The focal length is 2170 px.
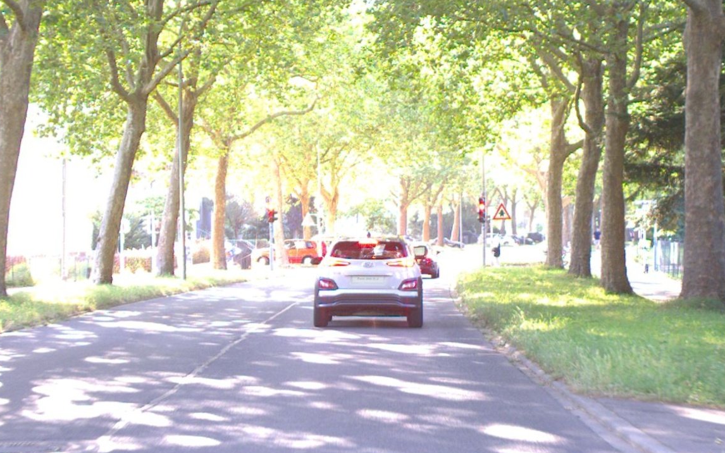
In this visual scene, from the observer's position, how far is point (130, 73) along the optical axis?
6029cm

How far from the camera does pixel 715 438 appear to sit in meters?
17.5

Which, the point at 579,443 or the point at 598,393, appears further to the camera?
the point at 598,393

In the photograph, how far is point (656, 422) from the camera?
1896 centimetres

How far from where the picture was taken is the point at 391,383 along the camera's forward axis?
2433 cm

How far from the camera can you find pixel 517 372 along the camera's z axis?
2646cm

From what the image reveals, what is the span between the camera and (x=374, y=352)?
31.1m

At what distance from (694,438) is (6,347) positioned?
637 inches

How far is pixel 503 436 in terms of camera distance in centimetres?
1753

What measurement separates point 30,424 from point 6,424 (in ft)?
0.68

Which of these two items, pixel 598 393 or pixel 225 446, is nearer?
pixel 225 446

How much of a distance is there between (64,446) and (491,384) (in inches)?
340

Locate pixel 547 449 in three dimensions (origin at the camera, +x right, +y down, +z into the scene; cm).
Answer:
(140, 167, 1634)

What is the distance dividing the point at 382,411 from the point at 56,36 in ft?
89.4

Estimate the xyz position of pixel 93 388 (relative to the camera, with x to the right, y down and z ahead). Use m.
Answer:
(-2.87, 1.72, 23.10)

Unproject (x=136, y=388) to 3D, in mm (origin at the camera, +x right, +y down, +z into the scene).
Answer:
(-2418, 1719, 23207)

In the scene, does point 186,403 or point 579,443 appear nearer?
point 579,443

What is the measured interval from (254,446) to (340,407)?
13.2ft

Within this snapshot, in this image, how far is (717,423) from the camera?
1923 cm

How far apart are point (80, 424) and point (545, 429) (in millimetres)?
3954

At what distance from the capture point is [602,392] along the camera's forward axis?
2080cm
